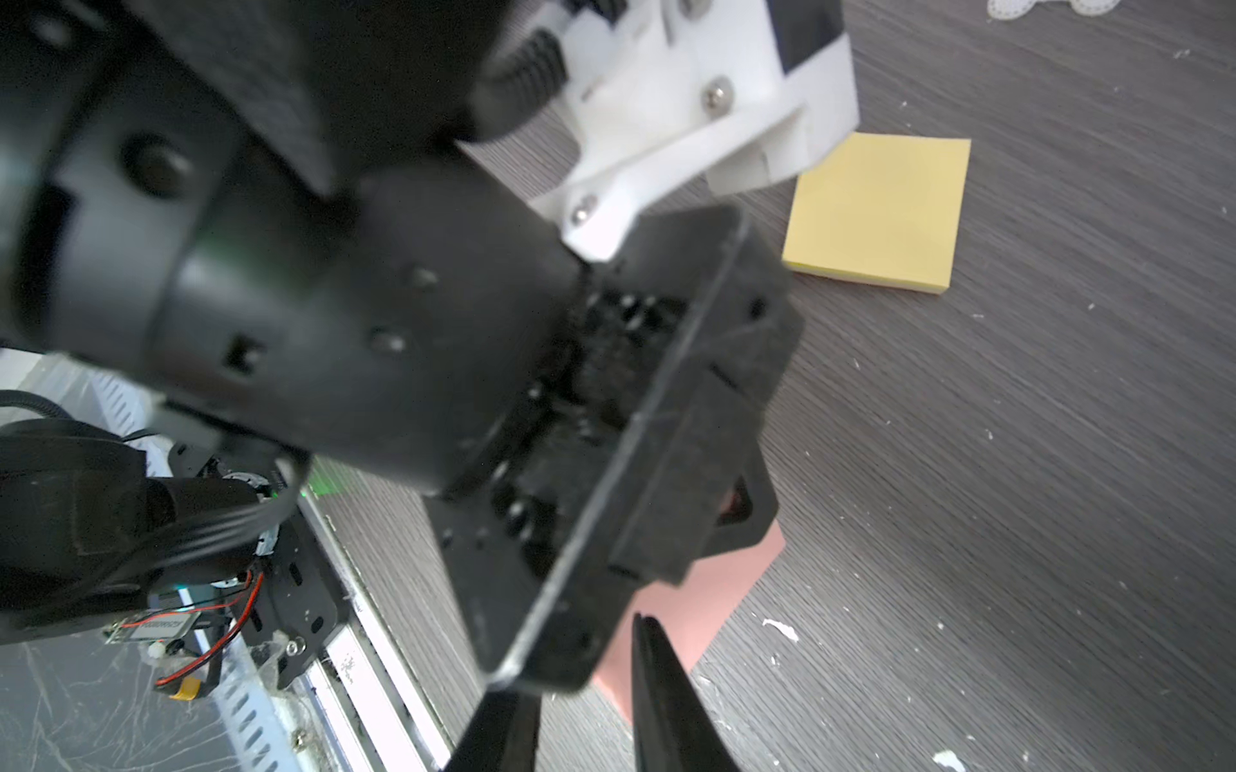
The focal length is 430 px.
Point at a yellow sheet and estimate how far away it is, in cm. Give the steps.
Pixel: (877, 202)
Opposite edges: (864, 281), (886, 135)
Size in the image = sqrt((886 - 864)**2 + (281 - 135)**2) = 148 px
Real size ~ 7.4 cm
Depth = focal length * real size / size in the image = 430 * 7.4 / 148 = 21.5 cm
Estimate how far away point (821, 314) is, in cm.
22.6
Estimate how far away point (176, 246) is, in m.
0.047
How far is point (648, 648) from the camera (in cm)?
8.1
